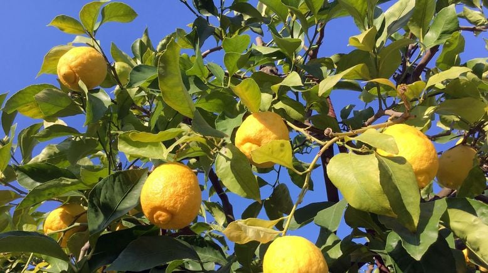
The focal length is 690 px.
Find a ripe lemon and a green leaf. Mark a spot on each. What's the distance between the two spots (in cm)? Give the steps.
Ripe lemon: pixel (171, 196), depth ≈ 81.6 cm
Green leaf: pixel (174, 81), depth ≈ 82.8 cm
Offset in the image plane ≈ 13.8 cm
Depth offset = 82.8 - 81.6 = 1.2 cm
Total distance = √(offset in the image plane² + depth offset²) = √(13.8² + 1.2²) = 13.9 cm
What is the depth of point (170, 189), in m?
0.819
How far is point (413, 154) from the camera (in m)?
0.795
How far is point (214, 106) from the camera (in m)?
0.983
